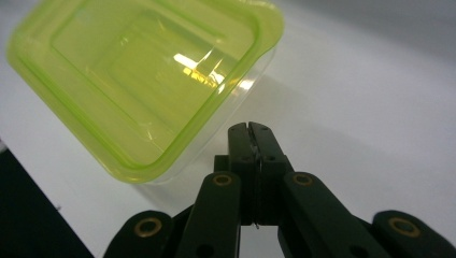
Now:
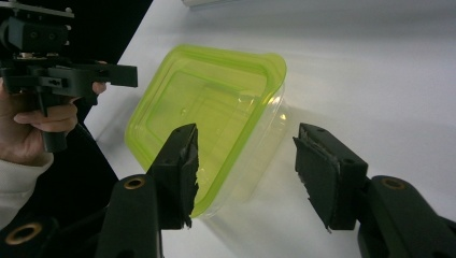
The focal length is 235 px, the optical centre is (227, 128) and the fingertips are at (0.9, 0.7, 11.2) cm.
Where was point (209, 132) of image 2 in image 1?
[144, 74]
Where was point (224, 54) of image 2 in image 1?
out of view
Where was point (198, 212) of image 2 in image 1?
[144, 179]
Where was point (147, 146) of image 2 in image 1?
[47, 71]
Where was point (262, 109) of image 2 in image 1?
[244, 72]
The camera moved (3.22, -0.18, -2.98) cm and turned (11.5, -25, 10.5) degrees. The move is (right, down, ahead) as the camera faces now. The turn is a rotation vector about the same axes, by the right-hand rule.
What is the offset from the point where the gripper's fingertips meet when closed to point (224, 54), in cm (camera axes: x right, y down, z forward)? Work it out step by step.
In image 1: out of view, so can't triangulate
Depth ≈ 17.7 cm
Right of the camera = (x − centre x) × depth / focal length = (224 − 227) × 17.7 / 235 = -0.2 cm
Down from the camera = (y − centre y) × depth / focal length = (54 − 128) × 17.7 / 235 = -5.6 cm
From the fingertips = (right, down, depth) − fingertips = (-0.2, -5.6, 17.7) − (0.9, 0.7, 11.2) = (-1.1, -6.3, 6.5) cm
Would closing now pinch that exact spot? no
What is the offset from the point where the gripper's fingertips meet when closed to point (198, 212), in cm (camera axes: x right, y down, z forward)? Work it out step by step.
In image 1: (144, 179)
Lens distortion: small
Corrected for the turn = (144, 179) rotated by (-11.5, 25, -10.5) degrees = (263, 234)
Parallax in x = 263 − 198 = 65 px
Pixels from centre = 263 − 227 = 36 px
Depth = (focal length × move right − pixels from centre × move ahead) / parallax = (235 × 3.22 − 36 × (-2.98)) / 65 = (756.7 − (-107.28)) / 65 = 863.98 / 65 = 13.3 cm
Right of the camera = (x − centre x) × depth / focal length = (198 − 227) × 13.3 / 235 = -1.6 cm
Down from the camera = (y − centre y) × depth / focal length = (212 − 128) × 13.3 / 235 = 4.8 cm
From the fingertips = (right, down, depth) − fingertips = (-1.6, 4.8, 13.3) − (0.9, 0.7, 11.2) = (-2.5, 4.1, 2.1) cm
Would closing now pinch that exact spot? no
